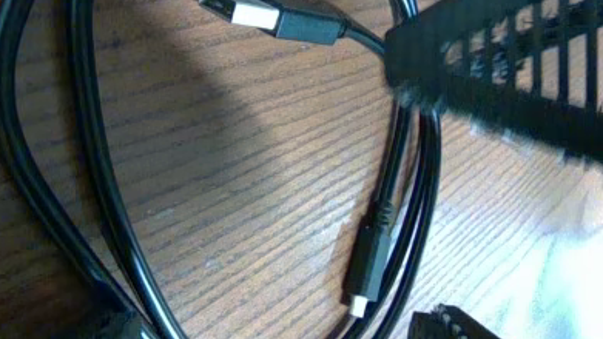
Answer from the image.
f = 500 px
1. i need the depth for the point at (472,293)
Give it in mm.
234 mm
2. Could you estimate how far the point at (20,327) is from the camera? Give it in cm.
8 cm
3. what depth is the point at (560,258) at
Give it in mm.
344 mm
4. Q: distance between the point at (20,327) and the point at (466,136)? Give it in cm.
18 cm
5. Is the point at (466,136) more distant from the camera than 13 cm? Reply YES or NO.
YES
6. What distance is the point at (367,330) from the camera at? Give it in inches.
7 in
